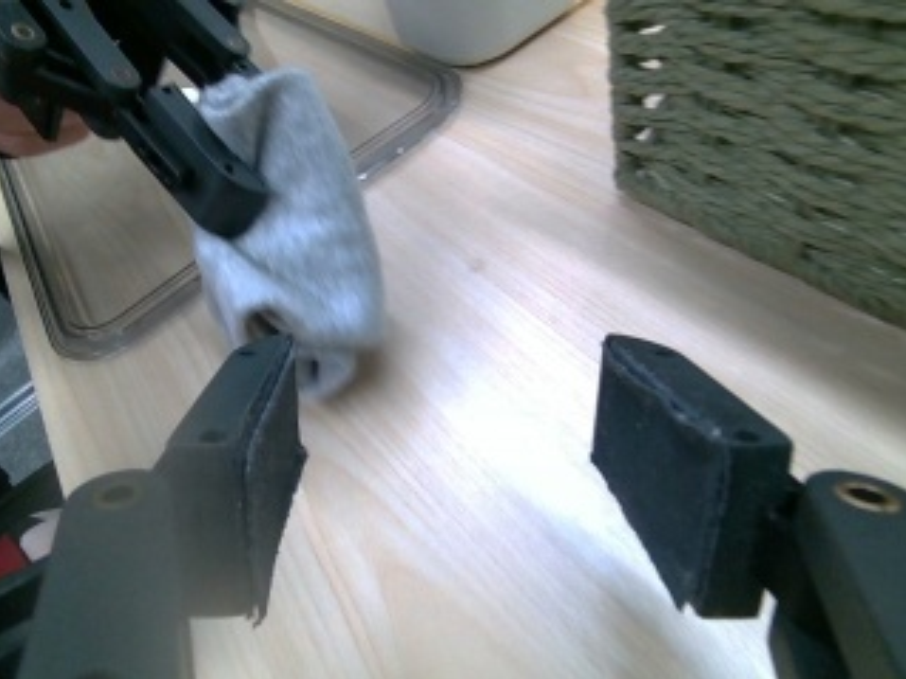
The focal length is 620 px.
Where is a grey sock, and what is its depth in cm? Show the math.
Position in the image: (291, 276)
Opposite edges: (239, 78), (324, 396)
Span in pixels = √((324 − 239)² + (396 − 78)²) = 329 px
True span ≈ 9.0 cm
Distance = focal length × true span / span in pixels = 620 × 9.0 / 329 = 17.0 cm
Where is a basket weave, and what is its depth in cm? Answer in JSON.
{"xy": [808, 106], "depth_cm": 13.1}
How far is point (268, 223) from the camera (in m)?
0.16
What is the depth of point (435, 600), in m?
0.14
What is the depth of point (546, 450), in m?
0.15
